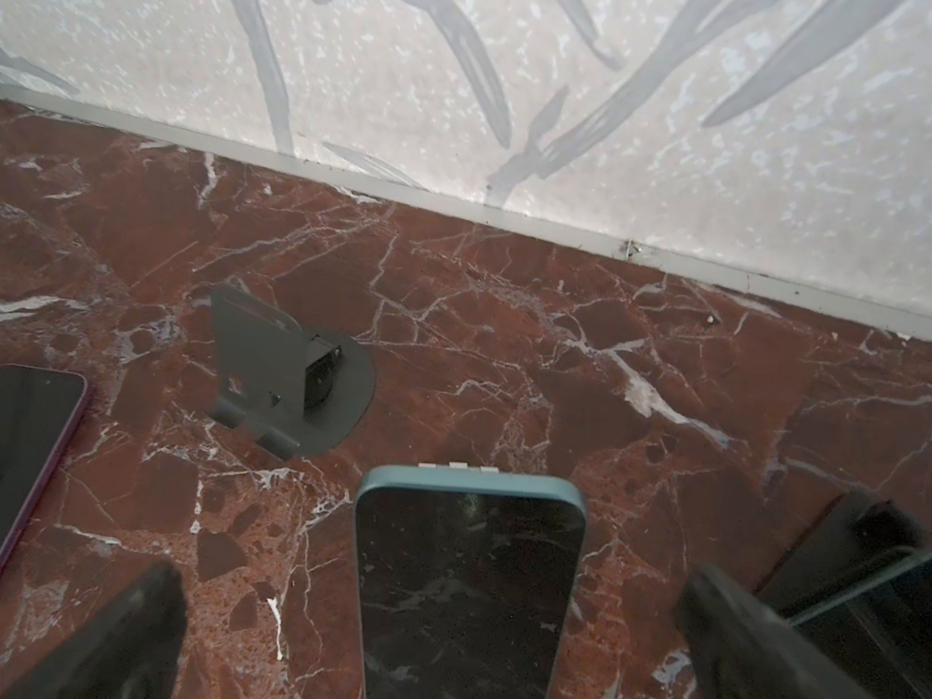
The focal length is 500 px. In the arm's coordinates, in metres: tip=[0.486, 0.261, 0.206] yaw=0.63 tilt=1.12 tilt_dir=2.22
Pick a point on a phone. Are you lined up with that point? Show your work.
Phone: pixel (467, 608)
Going straight down, the gripper lands at: (433, 643)
Gap right in the image ~ 0.012 m
Gap up in the image ~ 0.008 m
Image right, in the arm's axes = (cos(yaw), sin(yaw)) = (cos(0.63), sin(0.63)) = (0.808, 0.589)
Image up, in the arm's axes = (-sin(yaw), cos(yaw)) = (-0.589, 0.808)
Move = gap right * image right + gap up * image up = 0.012 * (0.808, 0.589) + 0.008 * (-0.589, 0.808) = (0.005, 0.014) m
New position = tip + move = (0.486, 0.261) + (0.005, 0.014) = (0.491, 0.275) m
Length of the move = sqrt(0.005**2 + 0.014**2) = 0.015 m
Lined up (within 0.02 m)? 0.015 < 0.02, so yes
